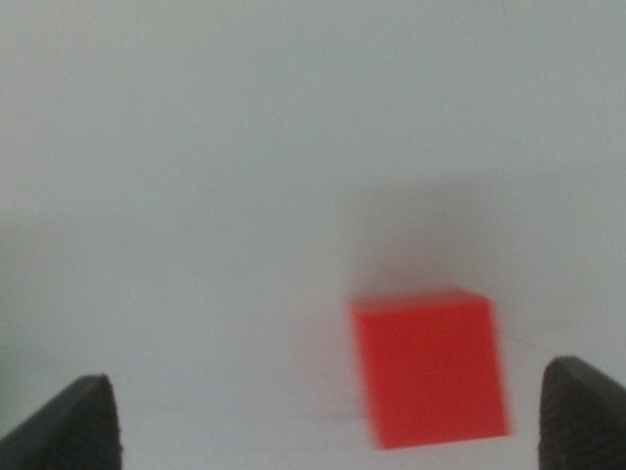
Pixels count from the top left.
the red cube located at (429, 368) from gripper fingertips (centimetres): 12
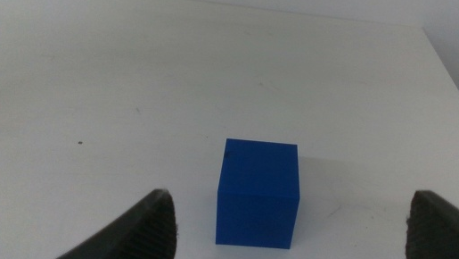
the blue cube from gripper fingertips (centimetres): 12
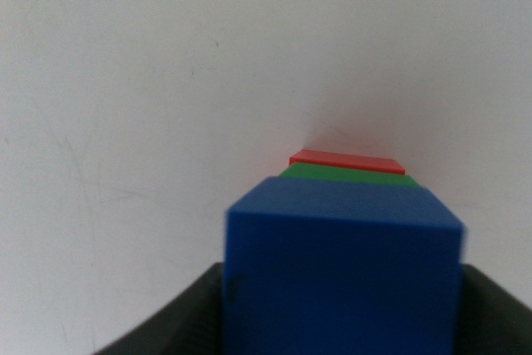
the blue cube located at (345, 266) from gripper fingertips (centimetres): 3
